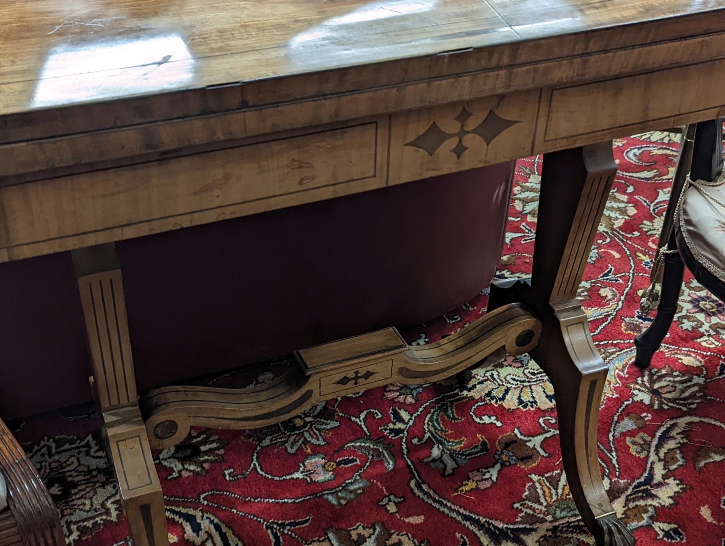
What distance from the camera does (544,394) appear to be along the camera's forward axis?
176 cm

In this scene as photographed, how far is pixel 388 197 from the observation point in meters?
1.69

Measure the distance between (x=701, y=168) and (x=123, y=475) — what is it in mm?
1105

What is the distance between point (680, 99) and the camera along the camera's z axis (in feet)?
3.37

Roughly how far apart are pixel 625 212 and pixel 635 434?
0.91 meters

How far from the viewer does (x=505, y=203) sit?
192cm

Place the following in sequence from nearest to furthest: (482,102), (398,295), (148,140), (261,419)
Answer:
(148,140)
(482,102)
(261,419)
(398,295)

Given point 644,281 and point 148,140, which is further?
point 644,281

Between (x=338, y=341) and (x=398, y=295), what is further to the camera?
(x=398, y=295)

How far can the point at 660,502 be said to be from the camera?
1.52 m

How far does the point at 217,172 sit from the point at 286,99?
3.9 inches

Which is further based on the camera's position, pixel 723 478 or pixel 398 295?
pixel 398 295

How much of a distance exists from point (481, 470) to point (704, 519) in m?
0.40

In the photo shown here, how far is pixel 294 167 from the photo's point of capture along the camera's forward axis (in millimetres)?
873

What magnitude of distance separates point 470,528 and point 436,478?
131 millimetres

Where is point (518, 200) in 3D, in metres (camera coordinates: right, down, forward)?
(0.44, -0.20, 2.42)

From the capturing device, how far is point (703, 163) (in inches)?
59.4

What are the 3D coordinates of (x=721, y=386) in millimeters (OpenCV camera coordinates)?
(762, 245, 1802)

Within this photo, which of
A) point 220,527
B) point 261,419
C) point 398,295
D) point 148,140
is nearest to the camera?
point 148,140

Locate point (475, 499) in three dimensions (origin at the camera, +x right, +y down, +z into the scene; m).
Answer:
(0.21, 0.41, 1.51)

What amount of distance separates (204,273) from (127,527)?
492 mm

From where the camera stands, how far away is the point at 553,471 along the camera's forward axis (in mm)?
1574

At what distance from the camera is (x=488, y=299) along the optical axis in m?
1.82
